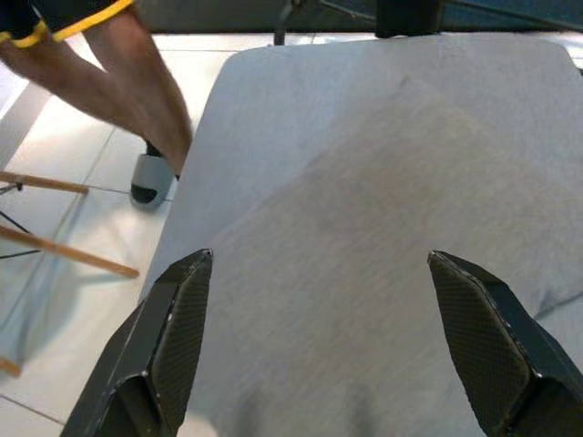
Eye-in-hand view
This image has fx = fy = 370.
pixel (88, 320) camera distance (centimetres)	88.1
pixel (91, 259) distance from lens (centimetres)	82.0
depth at pixel (563, 399) (centimetres)	6.4
camera depth of pixel (221, 106) (centimetres)	58.8
viewer distance to pixel (166, 350) (centimetres)	7.3
